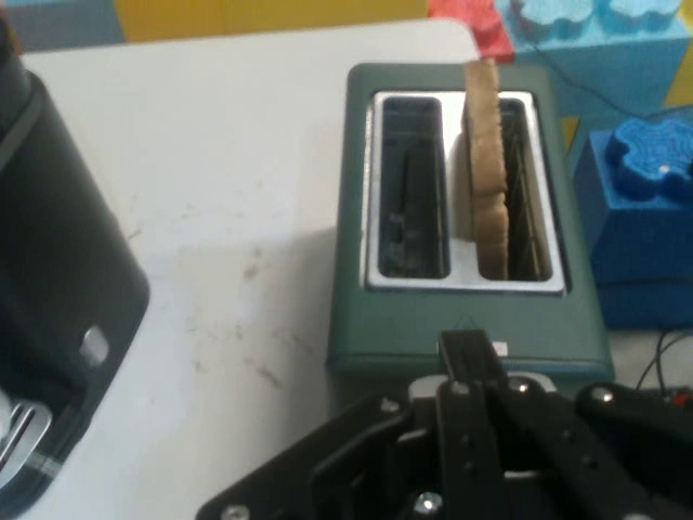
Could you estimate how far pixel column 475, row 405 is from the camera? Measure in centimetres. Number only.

12.9

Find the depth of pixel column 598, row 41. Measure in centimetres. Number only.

106.9

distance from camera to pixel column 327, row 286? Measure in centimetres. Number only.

49.6

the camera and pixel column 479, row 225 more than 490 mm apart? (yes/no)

no

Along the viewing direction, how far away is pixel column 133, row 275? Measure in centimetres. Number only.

46.1

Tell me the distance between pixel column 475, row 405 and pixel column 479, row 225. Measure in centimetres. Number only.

19.4

